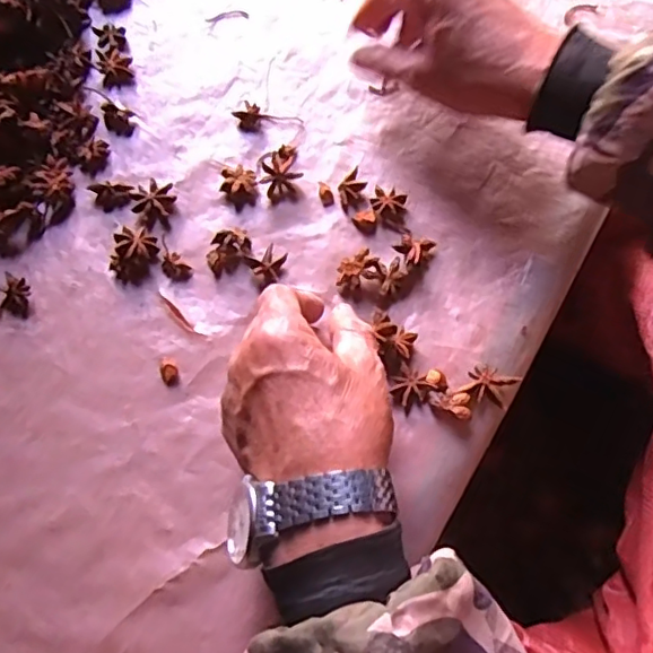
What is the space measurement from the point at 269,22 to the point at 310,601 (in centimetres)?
41.8

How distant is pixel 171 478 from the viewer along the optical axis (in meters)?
0.36

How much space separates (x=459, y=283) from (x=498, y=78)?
0.398 feet

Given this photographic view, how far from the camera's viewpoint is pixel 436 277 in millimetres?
411

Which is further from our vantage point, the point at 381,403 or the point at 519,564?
the point at 519,564

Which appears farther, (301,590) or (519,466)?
(519,466)

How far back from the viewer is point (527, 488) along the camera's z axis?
1.841 feet

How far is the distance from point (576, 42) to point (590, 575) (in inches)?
16.72

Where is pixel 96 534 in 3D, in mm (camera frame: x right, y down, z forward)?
(-124, 112, 349)

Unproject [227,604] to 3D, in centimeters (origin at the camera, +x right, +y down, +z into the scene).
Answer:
(-5.1, 14.4, 33.4)

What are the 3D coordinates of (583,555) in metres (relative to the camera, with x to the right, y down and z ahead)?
(0.220, 0.196, 0.554)

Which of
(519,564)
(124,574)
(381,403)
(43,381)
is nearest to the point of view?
(381,403)

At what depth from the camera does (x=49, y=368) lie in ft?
1.27

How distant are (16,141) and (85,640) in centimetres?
32.0

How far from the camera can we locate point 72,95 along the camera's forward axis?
457mm

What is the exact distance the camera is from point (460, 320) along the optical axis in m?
0.40

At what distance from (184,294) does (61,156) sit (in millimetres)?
141

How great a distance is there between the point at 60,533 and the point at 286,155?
0.27 meters

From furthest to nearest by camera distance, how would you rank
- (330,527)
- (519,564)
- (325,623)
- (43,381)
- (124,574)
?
(519,564), (43,381), (124,574), (330,527), (325,623)

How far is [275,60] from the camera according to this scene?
483 millimetres

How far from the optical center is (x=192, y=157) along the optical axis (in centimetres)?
44.9

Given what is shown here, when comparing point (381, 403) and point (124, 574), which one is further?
point (124, 574)

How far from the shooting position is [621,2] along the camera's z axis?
494 millimetres
